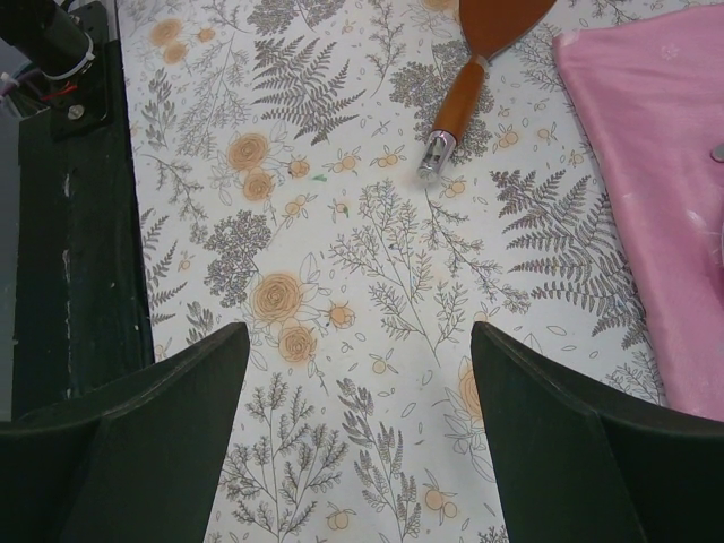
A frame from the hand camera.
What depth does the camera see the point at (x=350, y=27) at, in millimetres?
431

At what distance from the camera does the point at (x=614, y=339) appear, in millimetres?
282

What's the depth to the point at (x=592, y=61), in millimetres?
346

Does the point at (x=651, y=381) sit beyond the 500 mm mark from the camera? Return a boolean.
False

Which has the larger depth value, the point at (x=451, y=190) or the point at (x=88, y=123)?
point at (x=88, y=123)

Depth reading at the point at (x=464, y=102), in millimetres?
344

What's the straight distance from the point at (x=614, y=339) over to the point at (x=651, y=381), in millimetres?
31

